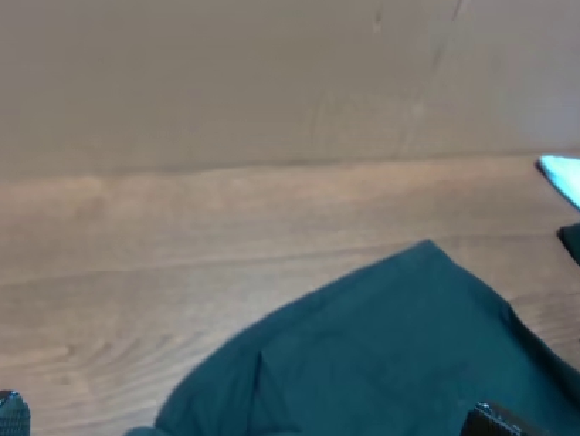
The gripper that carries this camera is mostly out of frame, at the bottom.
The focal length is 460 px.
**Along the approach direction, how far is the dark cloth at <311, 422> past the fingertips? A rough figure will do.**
251 mm

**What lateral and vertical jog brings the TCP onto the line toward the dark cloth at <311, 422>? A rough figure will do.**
60 mm to the right, 261 mm down

